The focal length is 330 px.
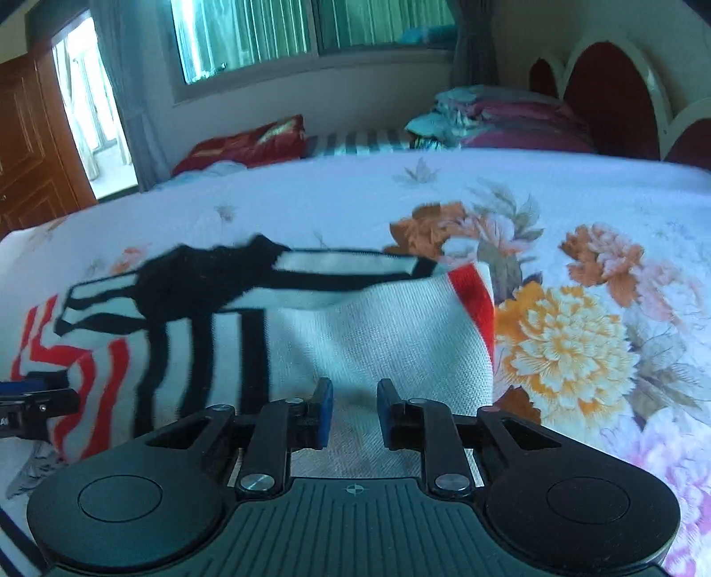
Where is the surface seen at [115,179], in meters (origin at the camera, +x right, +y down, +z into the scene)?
(-2.593, -1.403, 2.721)

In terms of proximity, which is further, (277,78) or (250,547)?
(277,78)

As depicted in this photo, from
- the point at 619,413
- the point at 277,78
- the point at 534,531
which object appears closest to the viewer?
the point at 534,531

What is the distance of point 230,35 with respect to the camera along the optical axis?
1.325m

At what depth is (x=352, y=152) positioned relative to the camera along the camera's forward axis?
131.2 centimetres

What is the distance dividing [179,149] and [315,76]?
88.4 cm

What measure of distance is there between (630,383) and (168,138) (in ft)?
7.060

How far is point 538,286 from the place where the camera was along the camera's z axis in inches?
8.69

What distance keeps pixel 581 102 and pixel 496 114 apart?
2.114ft

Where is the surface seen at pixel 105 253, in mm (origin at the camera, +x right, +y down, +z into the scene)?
(-338, -74, 354)

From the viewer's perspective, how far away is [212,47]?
4.447ft

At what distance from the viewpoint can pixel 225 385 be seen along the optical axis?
0.591 ft

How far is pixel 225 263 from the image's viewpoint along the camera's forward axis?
276mm

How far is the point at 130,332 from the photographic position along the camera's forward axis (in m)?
0.231

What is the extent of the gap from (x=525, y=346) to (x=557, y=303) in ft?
0.169

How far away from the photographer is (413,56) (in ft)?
4.386

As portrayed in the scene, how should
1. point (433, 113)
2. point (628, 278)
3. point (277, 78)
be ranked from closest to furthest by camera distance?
point (628, 278) < point (433, 113) < point (277, 78)

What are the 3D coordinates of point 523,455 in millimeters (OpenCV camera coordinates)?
(38, 33, 62)

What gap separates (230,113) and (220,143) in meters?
0.218

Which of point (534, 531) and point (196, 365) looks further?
point (196, 365)

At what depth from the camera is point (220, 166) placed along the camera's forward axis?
36.86 inches

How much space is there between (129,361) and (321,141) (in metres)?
1.573

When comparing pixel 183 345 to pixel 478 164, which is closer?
pixel 183 345
